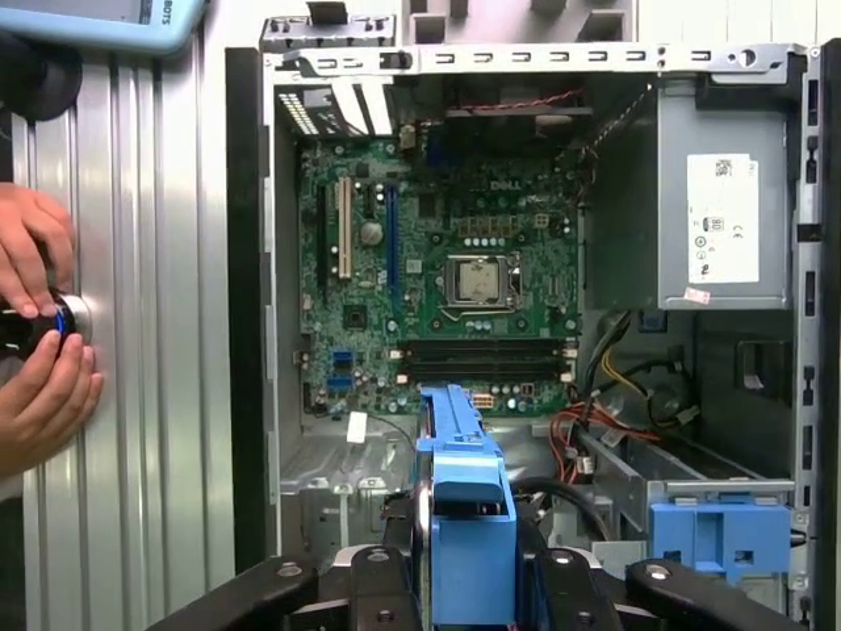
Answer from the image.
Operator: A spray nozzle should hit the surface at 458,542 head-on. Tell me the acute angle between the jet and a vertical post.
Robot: around 11 deg
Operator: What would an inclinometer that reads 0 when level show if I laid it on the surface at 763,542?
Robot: around 2 deg
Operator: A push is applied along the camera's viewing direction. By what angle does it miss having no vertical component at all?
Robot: around 88 deg
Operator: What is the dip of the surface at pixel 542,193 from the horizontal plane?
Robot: around 3 deg
